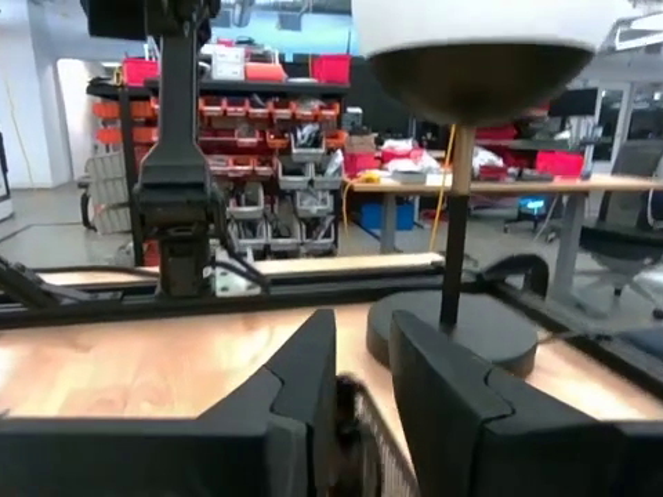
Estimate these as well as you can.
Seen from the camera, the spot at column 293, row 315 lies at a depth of 0.5 metres.
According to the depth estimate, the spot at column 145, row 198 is 0.4 metres from the camera.
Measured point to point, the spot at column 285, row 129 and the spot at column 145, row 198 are 1.6 metres apart.
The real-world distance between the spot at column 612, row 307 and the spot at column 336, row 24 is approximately 3.7 metres.
